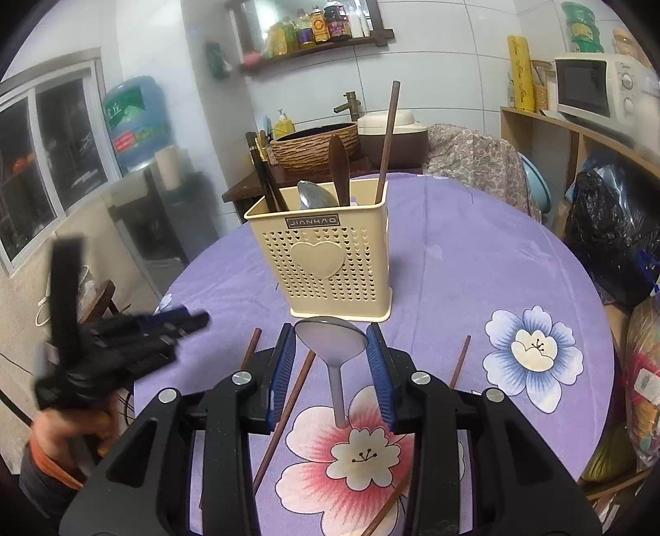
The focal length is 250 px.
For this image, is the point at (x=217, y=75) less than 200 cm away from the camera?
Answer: Yes
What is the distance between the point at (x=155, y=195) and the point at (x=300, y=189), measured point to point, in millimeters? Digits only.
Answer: 855
